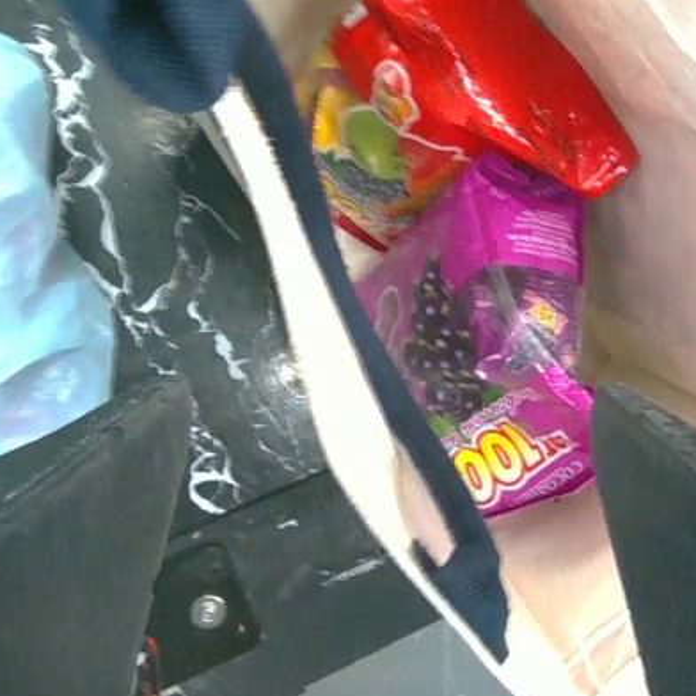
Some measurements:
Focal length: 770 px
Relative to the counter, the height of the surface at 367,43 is twelve centimetres.
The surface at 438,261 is eleven centimetres above the counter.
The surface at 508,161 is twelve centimetres above the counter.
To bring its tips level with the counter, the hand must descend thirty centimetres.
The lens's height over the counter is forty-four centimetres.
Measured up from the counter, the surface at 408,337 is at eight centimetres.
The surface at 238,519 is zero centimetres above the counter.
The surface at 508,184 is thirteen centimetres above the counter.
